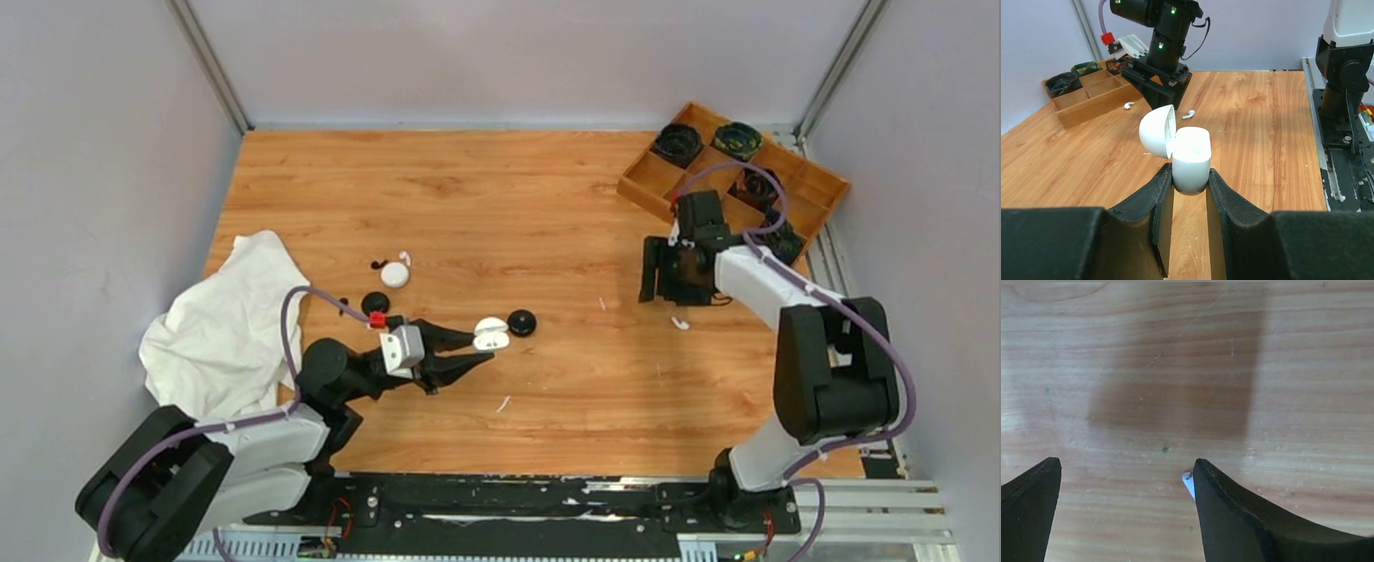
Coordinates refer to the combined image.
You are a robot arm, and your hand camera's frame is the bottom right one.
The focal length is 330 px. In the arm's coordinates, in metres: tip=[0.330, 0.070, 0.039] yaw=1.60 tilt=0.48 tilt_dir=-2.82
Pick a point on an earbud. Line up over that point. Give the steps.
Earbud: at (1187, 483)
Spot straight below the gripper: (1135, 442)
Gap right in the picture ≈ 0.028 m
Gap up in the picture ≈ -0.023 m
Picture right, in the arm's axes = (cos(yaw), sin(yaw)) = (cos(1.60), sin(1.60)) = (-0.029, 1.000)
Picture up, in the arm's axes = (-sin(yaw), cos(yaw)) = (-1.000, -0.029)
Move = gap right × picture right + gap up × picture up = 0.028 × (-0.029, 1.000) + (-0.023) × (-1.000, -0.029) = (0.022, 0.029) m
New position = tip + move = (0.330, 0.070) + (0.022, 0.029) = (0.352, 0.099) m
Length of the move = √(0.022² + 0.029²) = 0.036 m
Lined up before the move (within 0.02 m)? 0.036 ≥ 0.02, so no
